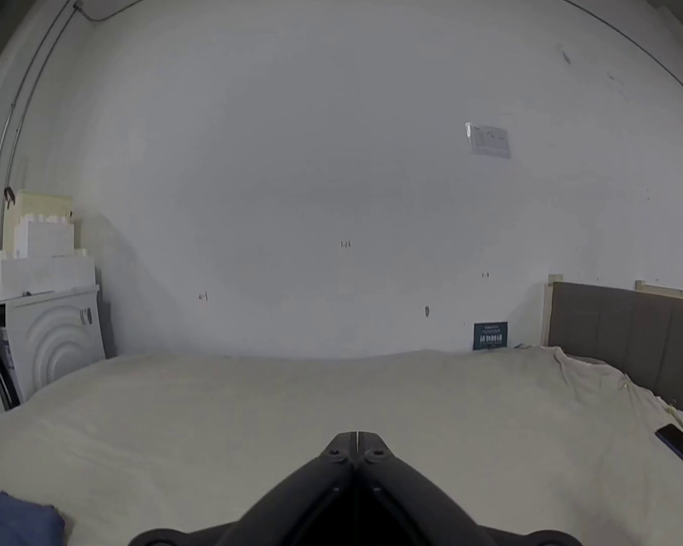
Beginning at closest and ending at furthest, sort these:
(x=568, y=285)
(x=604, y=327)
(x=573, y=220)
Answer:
(x=604, y=327) → (x=568, y=285) → (x=573, y=220)

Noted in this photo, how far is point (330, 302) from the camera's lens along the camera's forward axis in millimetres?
1167

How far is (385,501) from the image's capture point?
61mm

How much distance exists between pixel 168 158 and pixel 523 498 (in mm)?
1724

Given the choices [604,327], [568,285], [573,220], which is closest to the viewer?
[604,327]

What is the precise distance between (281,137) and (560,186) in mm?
1350

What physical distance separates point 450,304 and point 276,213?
0.829 meters

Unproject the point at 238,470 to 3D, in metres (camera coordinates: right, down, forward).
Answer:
(-0.191, 0.347, 0.405)

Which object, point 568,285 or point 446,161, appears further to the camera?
point 446,161

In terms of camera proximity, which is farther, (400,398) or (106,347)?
(106,347)

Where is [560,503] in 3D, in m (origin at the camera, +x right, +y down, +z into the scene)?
(0.343, 0.347, 0.250)

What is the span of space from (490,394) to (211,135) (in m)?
1.511

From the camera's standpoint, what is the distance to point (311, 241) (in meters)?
1.167

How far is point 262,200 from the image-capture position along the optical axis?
1172 mm

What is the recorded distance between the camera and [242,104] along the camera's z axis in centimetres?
116.5

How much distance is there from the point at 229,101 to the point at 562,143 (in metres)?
1.671

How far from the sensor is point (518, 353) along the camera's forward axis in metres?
0.975

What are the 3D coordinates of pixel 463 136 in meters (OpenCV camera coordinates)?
(0.541, -0.638, 1.137)

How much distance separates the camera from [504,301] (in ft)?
3.744

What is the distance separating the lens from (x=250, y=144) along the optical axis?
1.168m

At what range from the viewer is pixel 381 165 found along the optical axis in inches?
45.40

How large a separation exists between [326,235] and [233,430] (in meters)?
0.821
